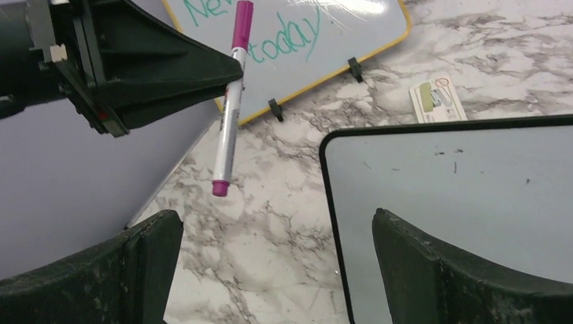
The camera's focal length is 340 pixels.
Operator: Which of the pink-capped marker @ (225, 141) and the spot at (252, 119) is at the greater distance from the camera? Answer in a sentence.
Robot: The spot at (252, 119) is deeper.
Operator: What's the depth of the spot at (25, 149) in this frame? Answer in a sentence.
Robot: The spot at (25, 149) sits about 532 millimeters away.
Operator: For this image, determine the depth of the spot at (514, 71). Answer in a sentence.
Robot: I'd say 454 millimeters.
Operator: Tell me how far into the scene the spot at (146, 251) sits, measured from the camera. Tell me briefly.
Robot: Maybe 106 millimeters.
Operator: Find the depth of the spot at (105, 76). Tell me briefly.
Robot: 183 millimeters.
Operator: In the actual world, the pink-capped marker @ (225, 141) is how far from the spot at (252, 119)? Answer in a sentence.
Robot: I'd say 452 millimeters.
